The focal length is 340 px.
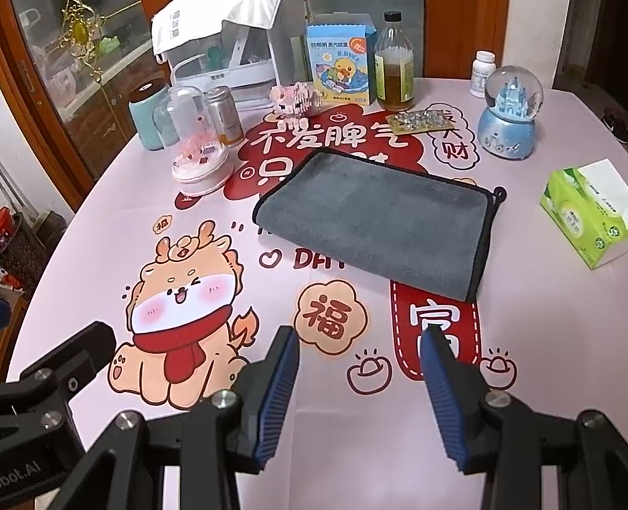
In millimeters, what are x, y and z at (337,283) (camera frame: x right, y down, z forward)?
(27, 33, 391)

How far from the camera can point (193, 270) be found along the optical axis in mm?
442

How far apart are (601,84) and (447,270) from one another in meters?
3.53

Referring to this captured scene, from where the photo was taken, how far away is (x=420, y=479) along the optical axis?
0.809 feet

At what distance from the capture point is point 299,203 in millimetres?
455

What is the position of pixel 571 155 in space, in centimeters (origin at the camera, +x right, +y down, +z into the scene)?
(46.4, -18.2, 46.4)

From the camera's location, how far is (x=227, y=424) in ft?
0.25

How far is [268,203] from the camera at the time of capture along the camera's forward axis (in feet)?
1.46

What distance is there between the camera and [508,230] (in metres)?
0.39

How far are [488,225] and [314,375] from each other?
0.28 m

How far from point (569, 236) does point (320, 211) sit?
344 millimetres

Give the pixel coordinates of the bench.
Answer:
(579, 336)

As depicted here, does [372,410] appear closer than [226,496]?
No

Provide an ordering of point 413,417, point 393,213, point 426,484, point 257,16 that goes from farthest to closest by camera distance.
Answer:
point 257,16
point 393,213
point 413,417
point 426,484

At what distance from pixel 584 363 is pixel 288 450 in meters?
0.33

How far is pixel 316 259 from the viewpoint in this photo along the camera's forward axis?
0.42 m

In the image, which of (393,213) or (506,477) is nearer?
(506,477)

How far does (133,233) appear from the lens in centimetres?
51.4
